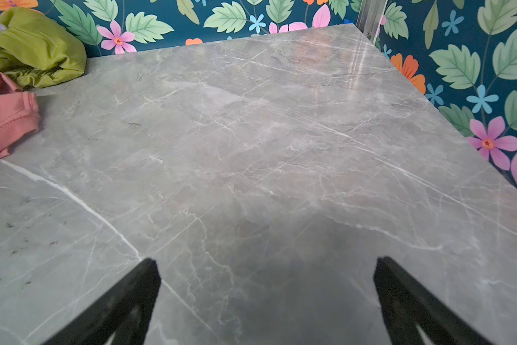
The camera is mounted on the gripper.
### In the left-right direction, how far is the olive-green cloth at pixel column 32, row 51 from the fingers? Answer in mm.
310 millimetres left

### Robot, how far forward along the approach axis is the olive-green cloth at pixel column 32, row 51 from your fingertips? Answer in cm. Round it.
26 centimetres

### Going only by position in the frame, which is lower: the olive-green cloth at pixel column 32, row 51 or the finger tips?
the finger tips

